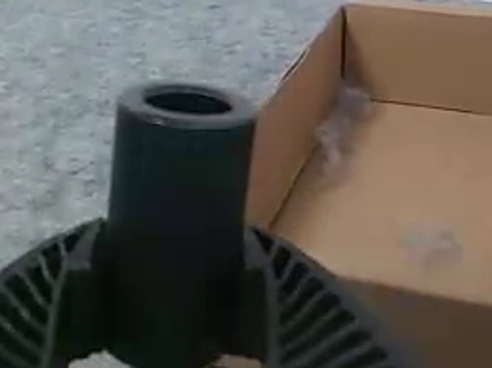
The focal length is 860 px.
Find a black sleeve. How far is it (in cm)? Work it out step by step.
Position in the image: (178, 214)
Opposite edges: (106, 221), (243, 233)
Apparent size = √((243 - 106)² + (233 - 221)²) = 138 px
Real size ≈ 1.8 cm
Depth = focal length × real size / apparent size = 860 × 1.8 / 138 = 11.2 cm
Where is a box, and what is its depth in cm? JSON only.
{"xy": [464, 178], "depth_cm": 30.2}
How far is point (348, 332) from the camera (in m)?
0.097
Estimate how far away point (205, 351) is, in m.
0.117
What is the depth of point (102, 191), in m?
0.305
